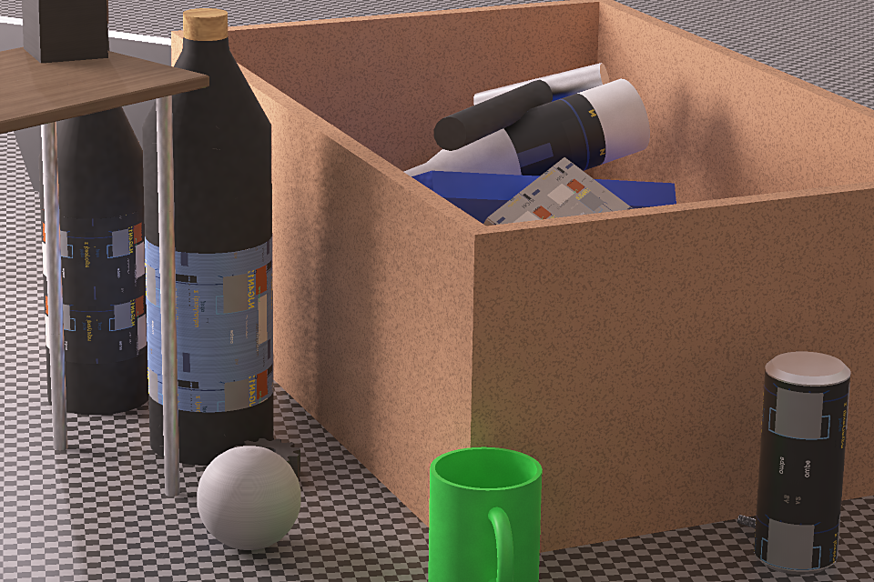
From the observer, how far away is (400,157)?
2.121 metres

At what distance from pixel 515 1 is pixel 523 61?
108.8 centimetres

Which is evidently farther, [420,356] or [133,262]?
[133,262]

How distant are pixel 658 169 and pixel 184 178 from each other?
0.565 m

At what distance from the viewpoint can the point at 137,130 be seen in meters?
2.206

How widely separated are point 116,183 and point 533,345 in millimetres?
377

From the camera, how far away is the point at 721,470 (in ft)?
5.335

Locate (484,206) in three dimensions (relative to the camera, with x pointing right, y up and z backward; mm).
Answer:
(36, 63, -1855)

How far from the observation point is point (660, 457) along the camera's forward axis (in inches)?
63.12

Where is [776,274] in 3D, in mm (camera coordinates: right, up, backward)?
(219, 11, -1597)

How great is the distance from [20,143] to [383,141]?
1.263ft

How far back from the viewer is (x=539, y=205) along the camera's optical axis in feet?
5.895

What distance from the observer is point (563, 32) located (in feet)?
7.049

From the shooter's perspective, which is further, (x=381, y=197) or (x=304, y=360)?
(x=304, y=360)

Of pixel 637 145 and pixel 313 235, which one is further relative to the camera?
pixel 637 145

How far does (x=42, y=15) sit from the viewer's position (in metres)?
1.601

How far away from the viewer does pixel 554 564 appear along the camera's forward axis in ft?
5.154
